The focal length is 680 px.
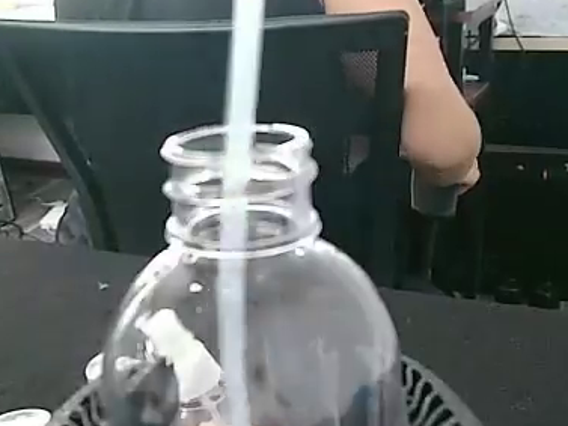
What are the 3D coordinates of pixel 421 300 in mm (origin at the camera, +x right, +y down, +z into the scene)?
(99, 63, 486)

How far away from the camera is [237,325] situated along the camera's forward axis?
0.327ft

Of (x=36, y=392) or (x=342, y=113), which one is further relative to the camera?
(x=342, y=113)

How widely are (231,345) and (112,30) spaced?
64.1 cm

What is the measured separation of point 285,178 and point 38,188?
2.48 meters

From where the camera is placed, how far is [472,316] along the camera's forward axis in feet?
1.52

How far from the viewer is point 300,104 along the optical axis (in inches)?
27.14

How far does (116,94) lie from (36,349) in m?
0.35

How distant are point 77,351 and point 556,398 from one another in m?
0.31

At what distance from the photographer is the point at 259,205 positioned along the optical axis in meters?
0.10

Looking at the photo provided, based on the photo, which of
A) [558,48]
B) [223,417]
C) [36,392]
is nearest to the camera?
[223,417]

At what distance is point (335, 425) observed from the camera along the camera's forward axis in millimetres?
100

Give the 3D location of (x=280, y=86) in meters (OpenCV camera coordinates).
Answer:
(-0.003, -0.124, 0.677)

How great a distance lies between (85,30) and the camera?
0.70 meters

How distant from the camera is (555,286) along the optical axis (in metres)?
1.91

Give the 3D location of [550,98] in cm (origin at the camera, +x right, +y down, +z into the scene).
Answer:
(72.0, -30.8, 185.4)

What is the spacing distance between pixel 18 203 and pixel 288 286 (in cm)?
241.0

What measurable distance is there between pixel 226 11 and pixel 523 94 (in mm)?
1333

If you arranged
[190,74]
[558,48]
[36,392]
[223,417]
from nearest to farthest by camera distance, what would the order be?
1. [223,417]
2. [36,392]
3. [190,74]
4. [558,48]

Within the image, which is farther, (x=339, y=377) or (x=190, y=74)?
(x=190, y=74)

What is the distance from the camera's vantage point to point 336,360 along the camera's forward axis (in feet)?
0.34

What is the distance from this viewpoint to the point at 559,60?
1800mm

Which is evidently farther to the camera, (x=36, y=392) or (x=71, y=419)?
(x=36, y=392)
